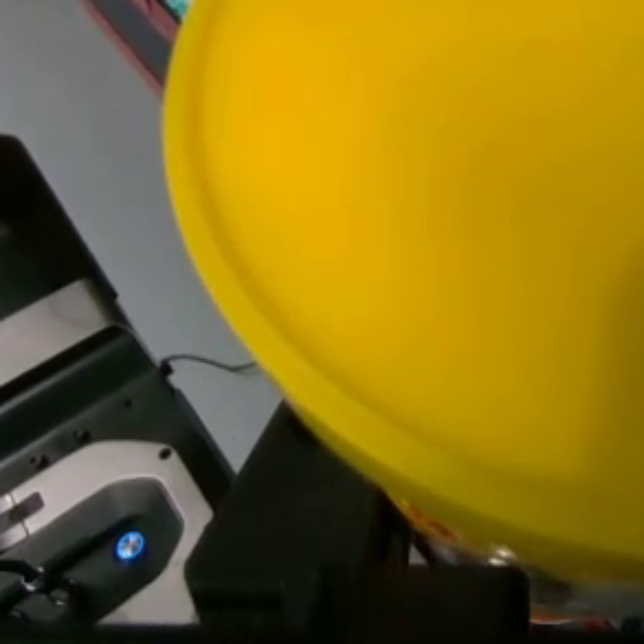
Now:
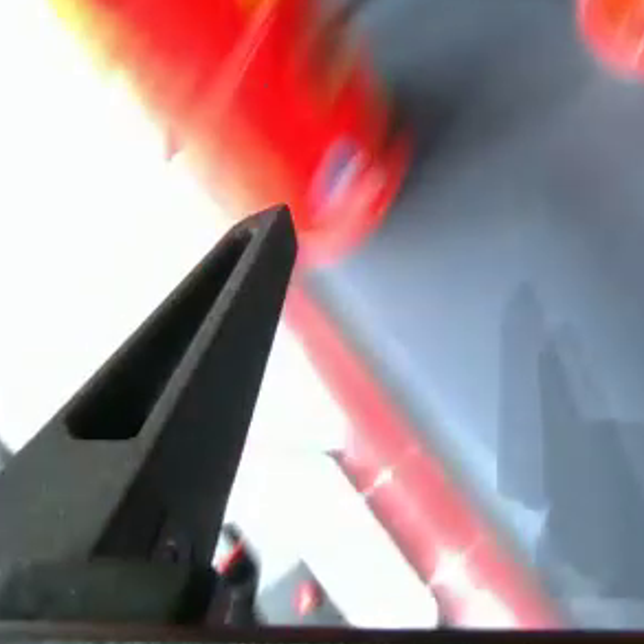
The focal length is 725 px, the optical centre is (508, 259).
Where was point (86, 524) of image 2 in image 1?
on the gripper
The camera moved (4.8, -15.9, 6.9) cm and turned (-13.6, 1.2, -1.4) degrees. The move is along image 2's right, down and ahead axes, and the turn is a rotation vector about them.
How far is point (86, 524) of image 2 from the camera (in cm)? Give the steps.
Same point in image 1: it moves with the camera, so can't triangulate
Depth ~ 6.8 cm
